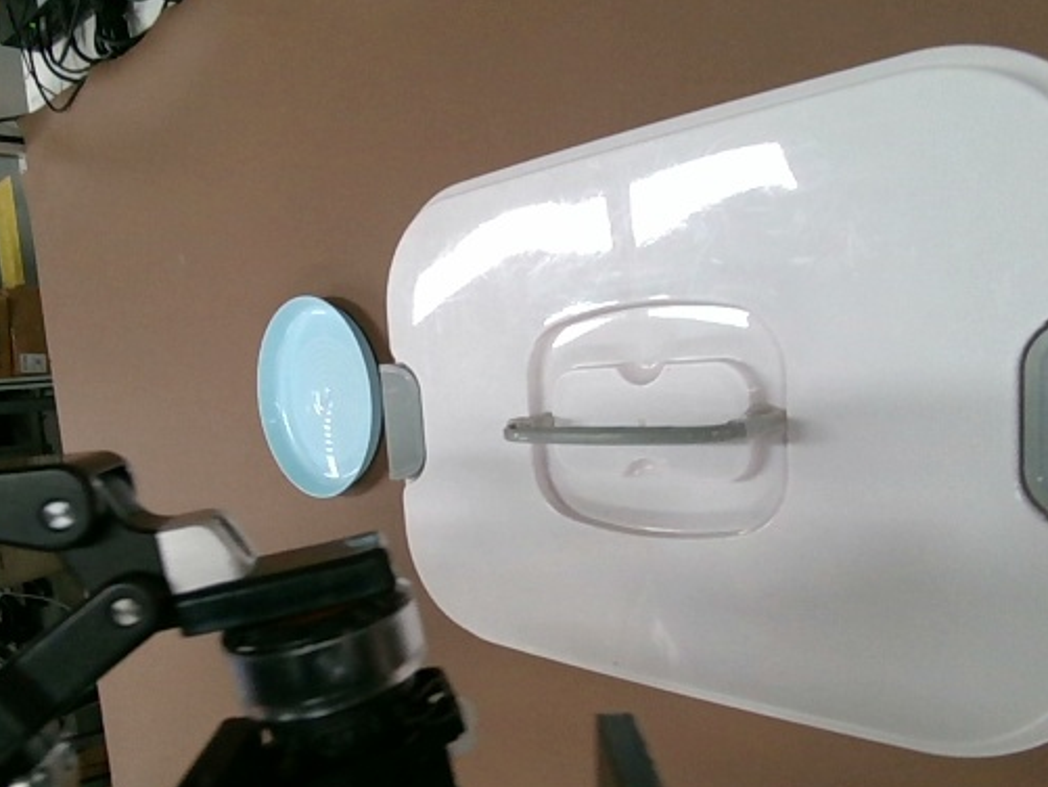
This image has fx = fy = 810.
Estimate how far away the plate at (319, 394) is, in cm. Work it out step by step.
Physical span ≈ 18.2 cm
Edges: (319, 298), (319, 497)
Span in pixels = 497 - 298 = 199 px
Depth = focal length · physical span / span in pixels = 810 · 18.2 / 199 = 74.1 cm
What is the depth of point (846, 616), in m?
0.29
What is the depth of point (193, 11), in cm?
82.8
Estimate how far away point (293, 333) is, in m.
0.75
